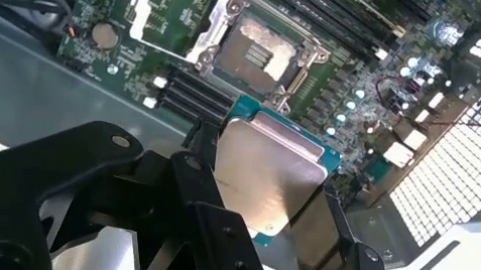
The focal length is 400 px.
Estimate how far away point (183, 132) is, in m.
0.363
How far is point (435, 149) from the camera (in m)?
0.335
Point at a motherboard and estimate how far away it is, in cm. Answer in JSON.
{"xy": [335, 32], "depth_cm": 32.2}
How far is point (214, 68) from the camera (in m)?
0.339
